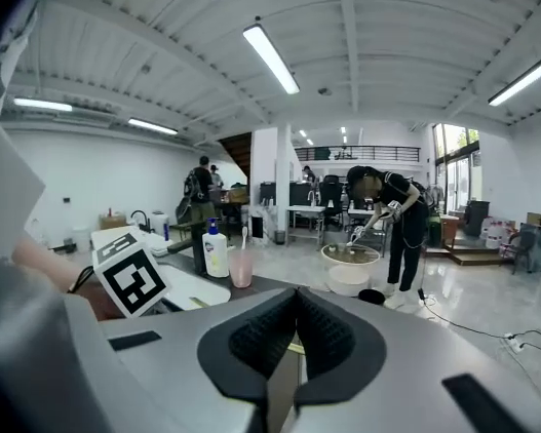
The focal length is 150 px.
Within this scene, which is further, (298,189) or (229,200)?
(229,200)

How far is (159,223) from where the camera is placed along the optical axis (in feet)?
15.146

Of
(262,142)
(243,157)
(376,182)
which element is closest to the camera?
(376,182)

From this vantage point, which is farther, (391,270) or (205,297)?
(391,270)

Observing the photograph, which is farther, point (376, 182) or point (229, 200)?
point (229, 200)

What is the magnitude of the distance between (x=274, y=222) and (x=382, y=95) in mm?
3503

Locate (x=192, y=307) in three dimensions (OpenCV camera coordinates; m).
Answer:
(-0.230, 0.258, 0.400)

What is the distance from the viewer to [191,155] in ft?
18.674

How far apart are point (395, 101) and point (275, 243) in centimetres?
403.4

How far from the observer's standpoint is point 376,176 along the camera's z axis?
1152mm

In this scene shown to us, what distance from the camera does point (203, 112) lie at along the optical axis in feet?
11.060

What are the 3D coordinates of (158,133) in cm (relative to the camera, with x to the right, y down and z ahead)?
(-366.0, -256.7, 420.4)

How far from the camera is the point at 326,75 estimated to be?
6.155ft

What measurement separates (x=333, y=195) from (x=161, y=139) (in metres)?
5.435

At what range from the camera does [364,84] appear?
6.094 ft

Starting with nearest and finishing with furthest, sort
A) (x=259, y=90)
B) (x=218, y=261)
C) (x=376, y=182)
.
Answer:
(x=218, y=261), (x=376, y=182), (x=259, y=90)

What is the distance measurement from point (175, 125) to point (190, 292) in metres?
4.712

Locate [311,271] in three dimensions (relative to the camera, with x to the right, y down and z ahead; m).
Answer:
(0.618, 0.856, 2.274)

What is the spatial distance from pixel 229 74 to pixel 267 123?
160.1 cm

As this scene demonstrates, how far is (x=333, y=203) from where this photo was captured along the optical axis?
321.9 centimetres

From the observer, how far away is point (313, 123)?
10.730 feet

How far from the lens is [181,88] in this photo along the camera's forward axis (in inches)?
92.32

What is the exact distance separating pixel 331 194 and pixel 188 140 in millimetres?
5186
